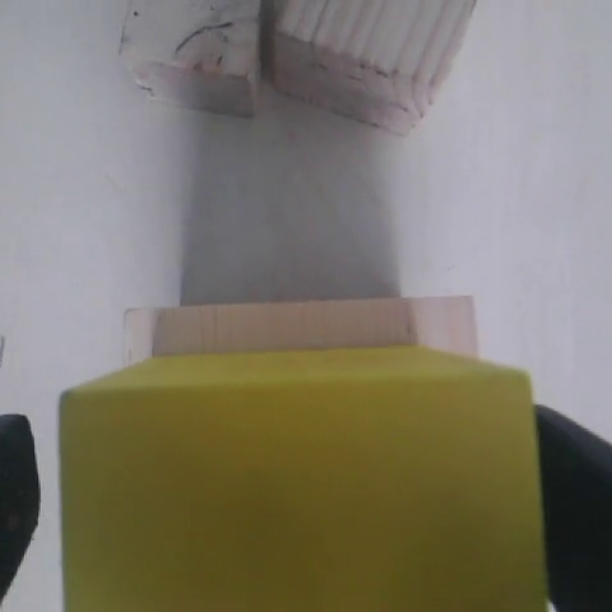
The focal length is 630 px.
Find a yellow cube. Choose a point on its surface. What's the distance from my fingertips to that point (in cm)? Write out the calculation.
Where the fingertips would meet: at (272, 456), depth ~ 12.0 cm
Yellow cube: at (364, 478), depth ~ 7.8 cm
Ahead = object depth - fingertip depth = 7.8 - 12.0 = -4.2 cm
Right of the fingertips ~ 1.1 cm
Down from the fingertips ~ -0.9 cm
Total distance = sqrt(ahead**2 + right**2 + down**2) = sqrt((-4.2)**2 + 1.1**2 + (-0.9)**2) = 4.4 cm
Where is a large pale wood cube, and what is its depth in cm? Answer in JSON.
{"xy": [370, 60], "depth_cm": 17.5}
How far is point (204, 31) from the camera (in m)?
0.185
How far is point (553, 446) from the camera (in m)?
0.101
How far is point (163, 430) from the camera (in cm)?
7.8
